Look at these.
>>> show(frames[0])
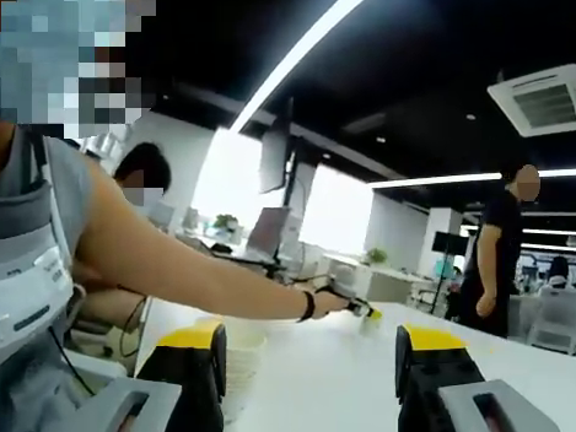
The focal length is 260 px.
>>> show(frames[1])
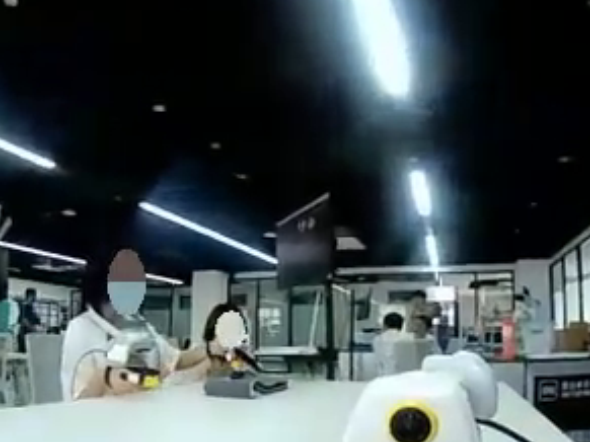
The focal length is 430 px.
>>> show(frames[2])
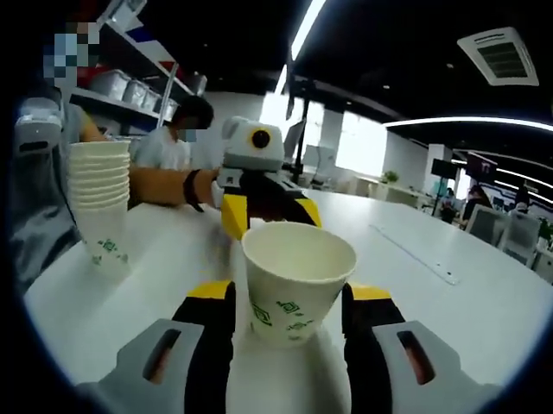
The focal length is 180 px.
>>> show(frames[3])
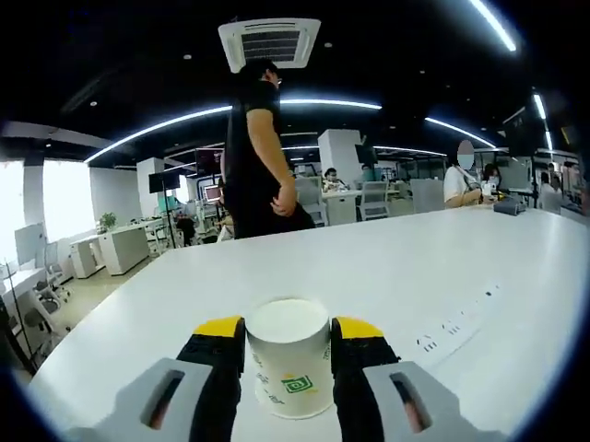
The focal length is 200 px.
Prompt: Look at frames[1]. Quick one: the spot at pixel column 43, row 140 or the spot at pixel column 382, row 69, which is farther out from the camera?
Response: the spot at pixel column 43, row 140

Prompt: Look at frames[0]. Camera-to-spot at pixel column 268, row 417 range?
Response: 26 centimetres

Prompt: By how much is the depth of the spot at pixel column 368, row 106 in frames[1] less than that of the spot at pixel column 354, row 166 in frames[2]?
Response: 179 centimetres

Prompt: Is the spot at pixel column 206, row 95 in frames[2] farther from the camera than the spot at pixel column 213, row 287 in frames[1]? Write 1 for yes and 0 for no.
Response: 0

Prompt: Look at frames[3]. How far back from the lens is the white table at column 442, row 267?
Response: 28 centimetres

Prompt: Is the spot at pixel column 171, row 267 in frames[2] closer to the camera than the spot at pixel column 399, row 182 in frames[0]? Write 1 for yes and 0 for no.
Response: 1

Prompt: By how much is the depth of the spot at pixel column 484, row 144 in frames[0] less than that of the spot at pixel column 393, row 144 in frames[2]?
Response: 222 centimetres

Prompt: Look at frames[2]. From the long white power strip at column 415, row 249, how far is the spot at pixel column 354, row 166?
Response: 531 centimetres

